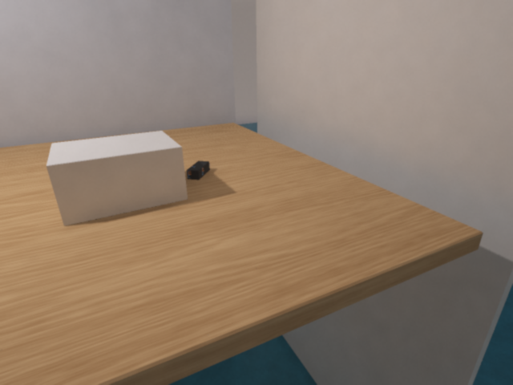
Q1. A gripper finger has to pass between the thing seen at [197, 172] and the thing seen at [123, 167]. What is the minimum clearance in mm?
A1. 27 millimeters

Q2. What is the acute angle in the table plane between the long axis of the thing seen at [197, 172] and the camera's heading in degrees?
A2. 13 degrees

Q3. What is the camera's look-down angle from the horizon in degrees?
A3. 24 degrees

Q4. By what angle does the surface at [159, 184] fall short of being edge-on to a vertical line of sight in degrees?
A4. 0 degrees

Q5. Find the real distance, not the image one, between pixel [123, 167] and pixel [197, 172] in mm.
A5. 163 millimeters

